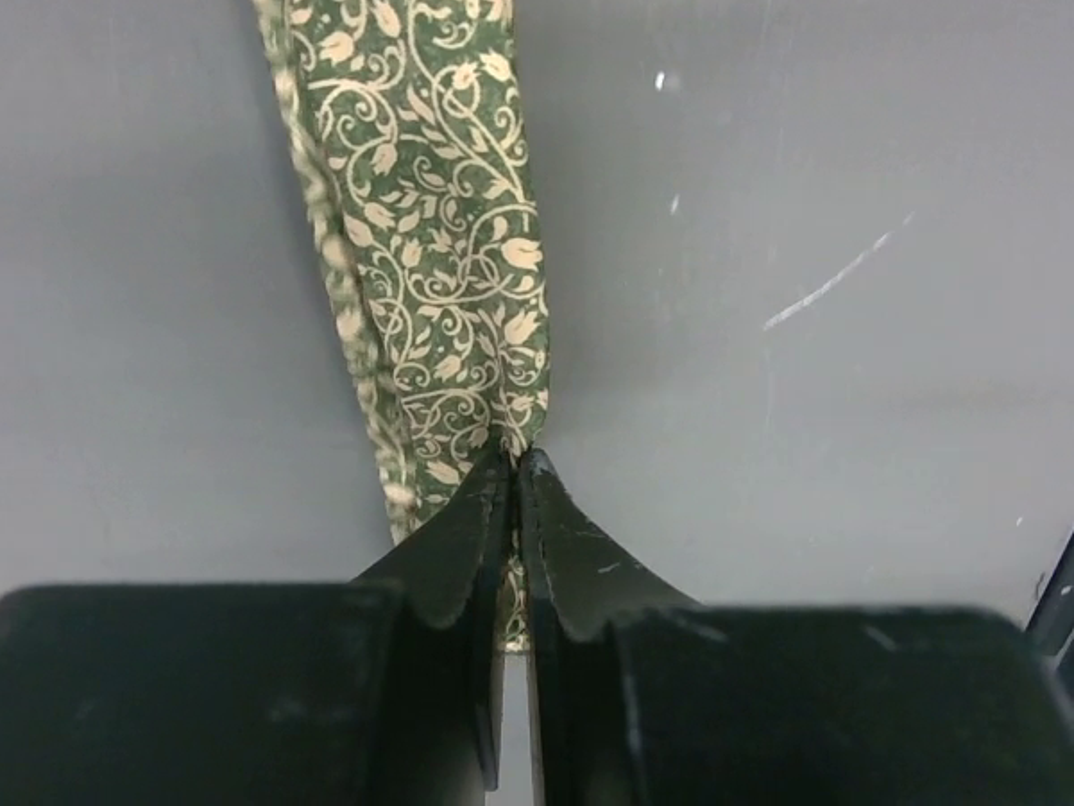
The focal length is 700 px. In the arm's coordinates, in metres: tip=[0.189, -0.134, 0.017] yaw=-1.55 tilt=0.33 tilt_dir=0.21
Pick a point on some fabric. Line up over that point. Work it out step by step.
Fabric: pixel (387, 40)
Spot straight below the gripper: (518, 438)
Offset right in the image ≈ -0.016 m
Offset up in the image ≈ 0.083 m
Image right, in the arm's axes = (cos(yaw), sin(yaw)) = (cos(-1.55), sin(-1.55)) = (0.021, -1.000)
Image up, in the arm's axes = (-sin(yaw), cos(yaw)) = (1.000, 0.021)
Move = offset right × image right + offset up × image up = -0.016 × (0.021, -1.000) + 0.083 × (1.000, 0.021) = (0.083, 0.018) m
New position = tip + move = (0.189, -0.134) + (0.083, 0.018) = (0.272, -0.116) m
Distance to move = √(0.083² + 0.018²) = 0.085 m
Lined up before moving (within 0.02 m)? 0.085 ≥ 0.02, so no
